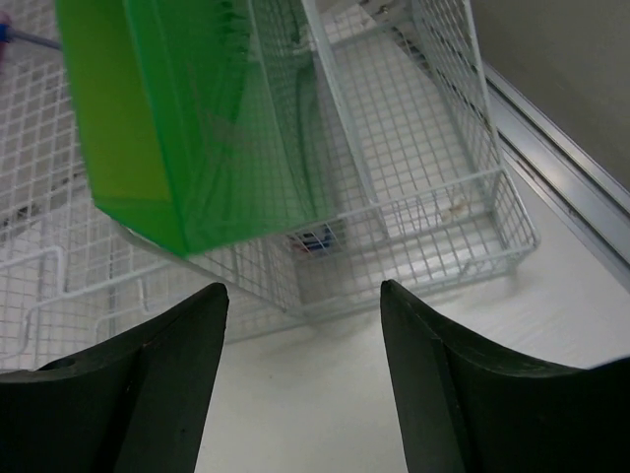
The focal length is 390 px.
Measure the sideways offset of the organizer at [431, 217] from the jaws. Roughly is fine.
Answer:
right by 0.11 meters
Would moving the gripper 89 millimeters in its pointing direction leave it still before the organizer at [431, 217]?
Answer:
yes
